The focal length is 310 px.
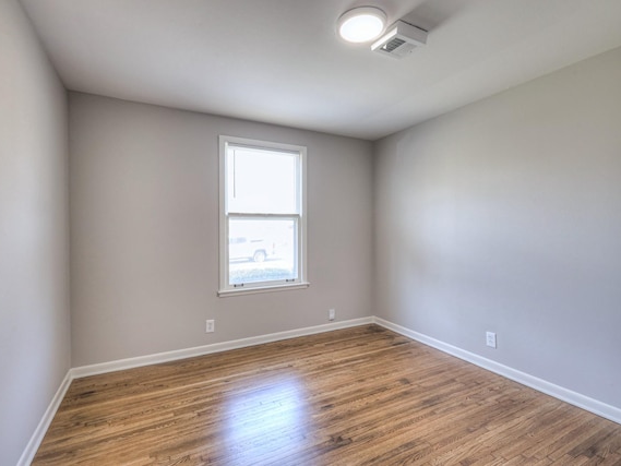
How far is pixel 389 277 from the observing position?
4089mm

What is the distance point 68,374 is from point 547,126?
14.4ft

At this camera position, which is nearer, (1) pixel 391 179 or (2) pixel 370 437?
(2) pixel 370 437

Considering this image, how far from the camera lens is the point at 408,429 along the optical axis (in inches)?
80.9

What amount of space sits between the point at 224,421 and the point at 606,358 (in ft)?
8.69

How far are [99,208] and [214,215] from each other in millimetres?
1018

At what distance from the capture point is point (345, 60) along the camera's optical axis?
2.27 metres

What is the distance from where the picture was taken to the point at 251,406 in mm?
2271

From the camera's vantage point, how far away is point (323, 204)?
155 inches

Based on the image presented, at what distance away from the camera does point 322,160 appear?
3.93 metres

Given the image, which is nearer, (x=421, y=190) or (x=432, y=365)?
(x=432, y=365)

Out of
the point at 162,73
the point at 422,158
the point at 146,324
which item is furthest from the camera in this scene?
the point at 422,158

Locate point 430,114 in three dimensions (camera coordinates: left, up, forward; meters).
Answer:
(-1.26, 1.25, 3.34)

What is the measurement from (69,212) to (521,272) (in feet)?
12.7

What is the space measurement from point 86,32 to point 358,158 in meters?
3.10

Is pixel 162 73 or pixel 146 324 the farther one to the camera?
pixel 146 324

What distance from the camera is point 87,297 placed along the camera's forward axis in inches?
106

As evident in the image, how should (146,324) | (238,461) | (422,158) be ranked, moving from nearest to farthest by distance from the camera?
(238,461) → (146,324) → (422,158)

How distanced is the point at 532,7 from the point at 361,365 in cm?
288

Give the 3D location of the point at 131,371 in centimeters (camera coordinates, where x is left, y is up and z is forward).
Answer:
(163, -126, 279)

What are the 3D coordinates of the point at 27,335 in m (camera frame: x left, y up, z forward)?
(1.61, -0.58, 1.72)

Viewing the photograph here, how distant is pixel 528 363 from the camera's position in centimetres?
264

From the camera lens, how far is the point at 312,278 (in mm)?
3865
